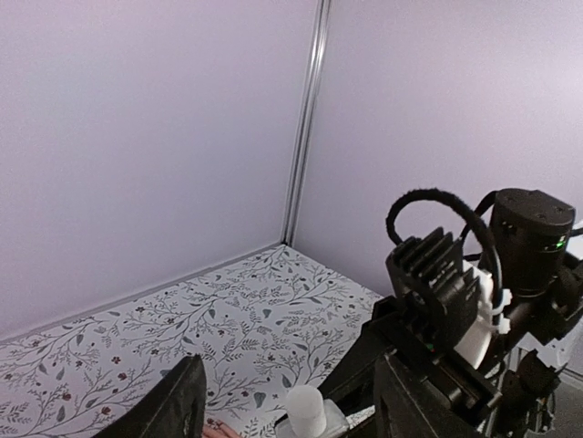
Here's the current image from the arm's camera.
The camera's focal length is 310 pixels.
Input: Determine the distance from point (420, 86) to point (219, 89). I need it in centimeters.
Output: I'd say 47.0 centimeters.
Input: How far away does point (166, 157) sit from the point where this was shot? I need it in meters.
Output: Depth: 0.602 meters.
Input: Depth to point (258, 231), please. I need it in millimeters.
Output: About 907 millimeters.
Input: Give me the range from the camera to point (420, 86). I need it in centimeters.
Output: Around 65.8 centimeters.
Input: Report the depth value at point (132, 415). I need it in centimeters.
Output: 5.5 centimeters.
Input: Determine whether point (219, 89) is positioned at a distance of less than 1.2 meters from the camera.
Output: Yes.
